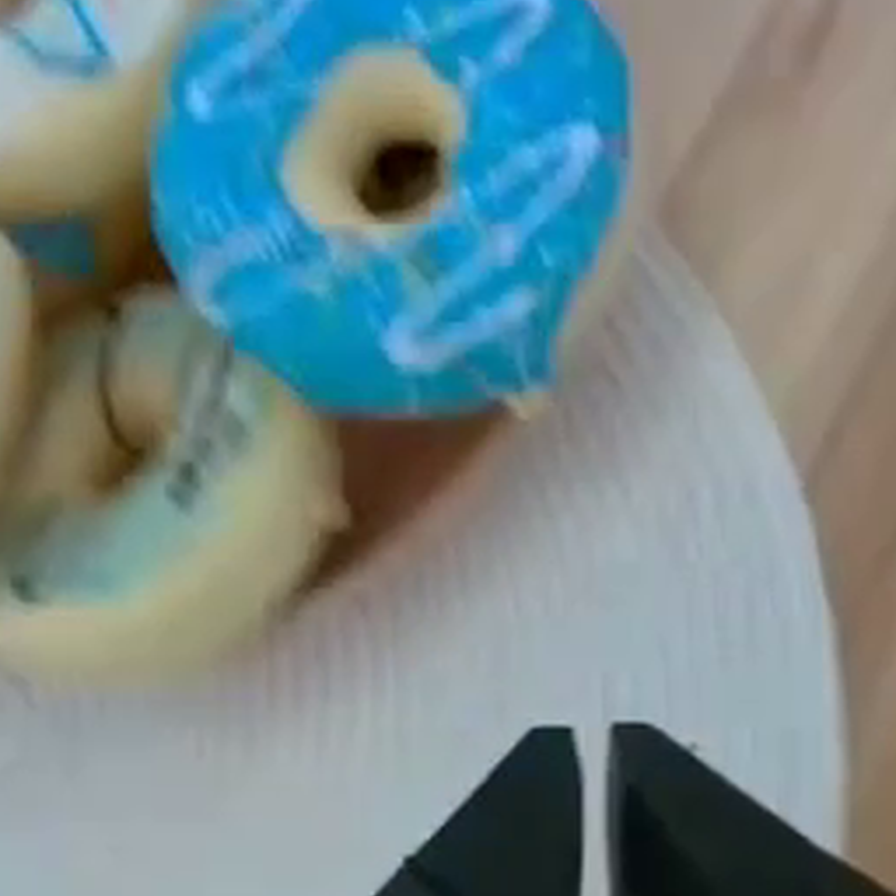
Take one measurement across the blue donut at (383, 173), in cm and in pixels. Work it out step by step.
True span ≈ 7.8 cm
Edge pixels: (152, 180), (628, 180)
Span in pixels = 628 − 152 = 476 px
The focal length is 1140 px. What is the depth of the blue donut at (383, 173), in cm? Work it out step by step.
Distance = focal length × true span ÷ span in pixels = 1140 × 7.8 ÷ 476 = 18.7 cm
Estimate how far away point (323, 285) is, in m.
0.182
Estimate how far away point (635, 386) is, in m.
0.231
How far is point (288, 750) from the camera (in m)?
0.235
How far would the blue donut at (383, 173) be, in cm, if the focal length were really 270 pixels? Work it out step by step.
Distance = focal length × true span ÷ span in pixels = 270 × 7.8 ÷ 476 = 4.4 cm
